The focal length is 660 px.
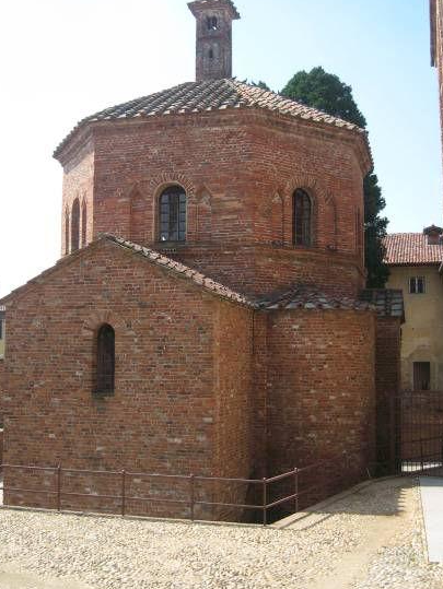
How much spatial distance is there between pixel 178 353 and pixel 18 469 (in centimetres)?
389

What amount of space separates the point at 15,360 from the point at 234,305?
4.43 meters

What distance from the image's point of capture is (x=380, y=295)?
696 inches

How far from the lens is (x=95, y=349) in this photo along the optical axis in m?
12.6

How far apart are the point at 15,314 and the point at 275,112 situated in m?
7.67

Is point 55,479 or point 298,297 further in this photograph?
point 298,297

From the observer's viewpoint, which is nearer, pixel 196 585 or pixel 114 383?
pixel 196 585

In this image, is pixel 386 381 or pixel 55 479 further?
pixel 386 381

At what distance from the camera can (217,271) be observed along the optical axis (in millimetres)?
15469

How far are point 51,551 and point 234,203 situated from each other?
9.11m

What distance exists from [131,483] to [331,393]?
464cm

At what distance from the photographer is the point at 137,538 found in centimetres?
946

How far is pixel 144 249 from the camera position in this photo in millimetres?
12924

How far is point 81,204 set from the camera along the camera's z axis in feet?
57.9

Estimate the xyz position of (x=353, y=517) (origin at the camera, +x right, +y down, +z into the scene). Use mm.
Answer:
(2190, 3692, 10871)

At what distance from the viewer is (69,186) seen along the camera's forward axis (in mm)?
18616

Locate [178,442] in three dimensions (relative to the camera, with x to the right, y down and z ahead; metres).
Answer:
(-0.76, 2.62, 11.63)

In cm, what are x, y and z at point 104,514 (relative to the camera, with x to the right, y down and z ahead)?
(-200, 376, 1118)

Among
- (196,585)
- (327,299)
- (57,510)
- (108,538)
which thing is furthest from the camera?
(327,299)

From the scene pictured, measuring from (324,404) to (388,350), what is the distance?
3.55m

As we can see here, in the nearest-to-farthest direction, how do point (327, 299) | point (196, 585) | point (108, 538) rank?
point (196, 585) → point (108, 538) → point (327, 299)

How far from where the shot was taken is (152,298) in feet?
39.8

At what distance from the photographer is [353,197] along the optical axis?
17.6 metres
